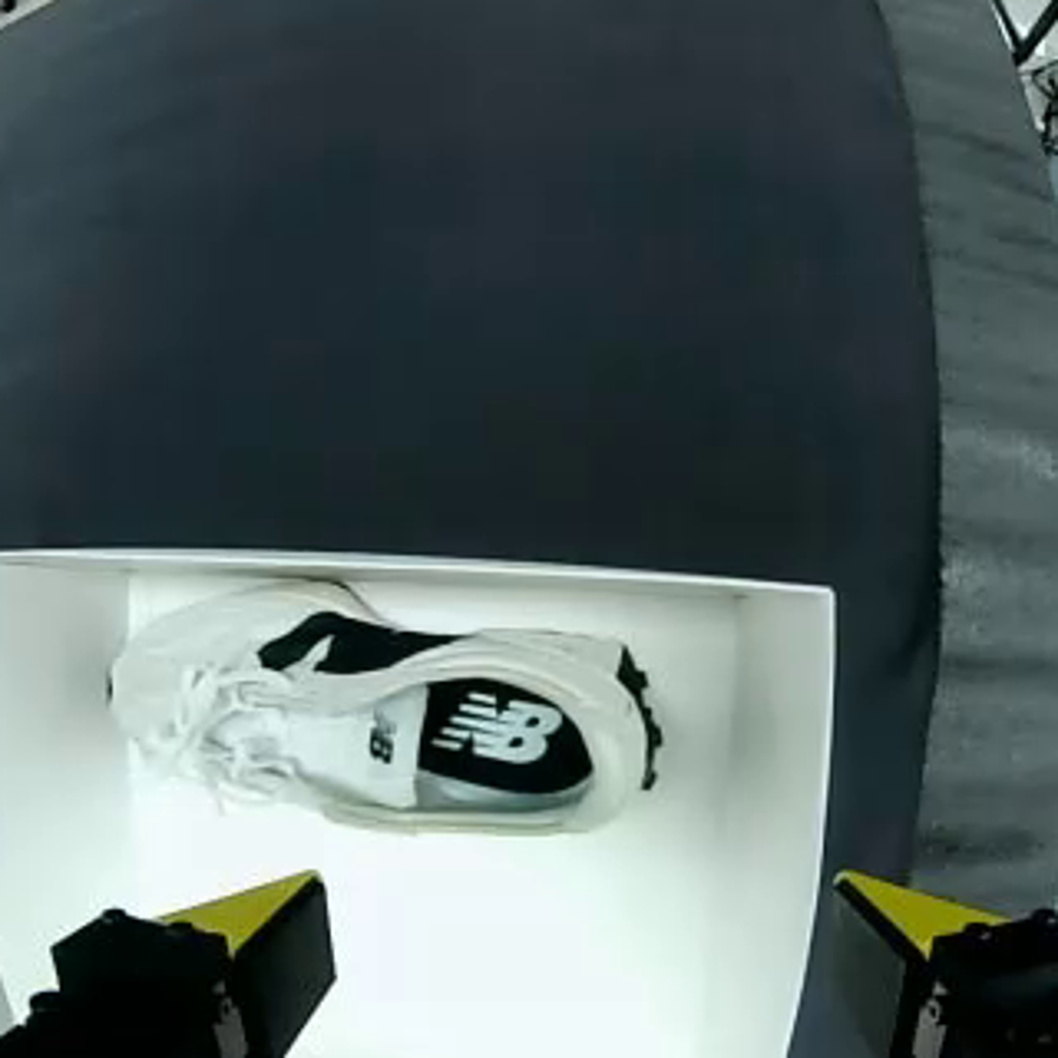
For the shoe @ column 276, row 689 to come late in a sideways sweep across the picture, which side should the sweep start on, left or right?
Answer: right
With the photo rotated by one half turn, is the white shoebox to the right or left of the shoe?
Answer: left
